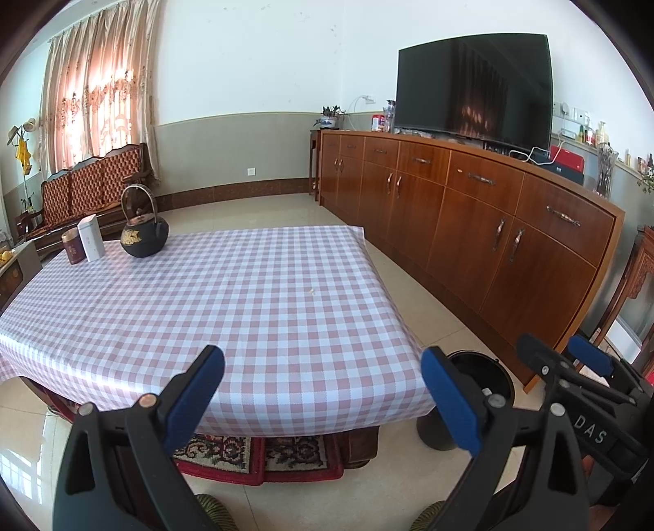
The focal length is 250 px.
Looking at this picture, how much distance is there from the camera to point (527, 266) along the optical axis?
0.664 meters

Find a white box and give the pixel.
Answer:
(91, 238)

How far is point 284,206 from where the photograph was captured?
240.3cm

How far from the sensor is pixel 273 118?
7.415 ft

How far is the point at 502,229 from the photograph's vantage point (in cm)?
74.1

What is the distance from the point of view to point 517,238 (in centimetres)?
67.9

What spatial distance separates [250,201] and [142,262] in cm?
218.1

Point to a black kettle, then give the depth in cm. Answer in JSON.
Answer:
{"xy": [144, 237], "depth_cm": 51.0}

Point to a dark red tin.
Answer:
(72, 247)

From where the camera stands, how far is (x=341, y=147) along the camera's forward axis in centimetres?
179.4

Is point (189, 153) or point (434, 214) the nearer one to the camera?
point (434, 214)

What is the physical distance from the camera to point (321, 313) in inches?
15.48

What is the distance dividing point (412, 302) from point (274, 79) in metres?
2.605

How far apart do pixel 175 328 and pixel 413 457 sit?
68.8 centimetres

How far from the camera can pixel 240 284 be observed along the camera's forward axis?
456mm

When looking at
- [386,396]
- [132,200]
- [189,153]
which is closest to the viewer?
[386,396]

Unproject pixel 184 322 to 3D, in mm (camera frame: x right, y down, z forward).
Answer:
(-220, 72, 362)

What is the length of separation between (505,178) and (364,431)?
0.933 metres

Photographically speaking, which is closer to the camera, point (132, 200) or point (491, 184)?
point (491, 184)

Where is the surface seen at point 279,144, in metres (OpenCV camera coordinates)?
(-0.434, -1.477, 2.452)
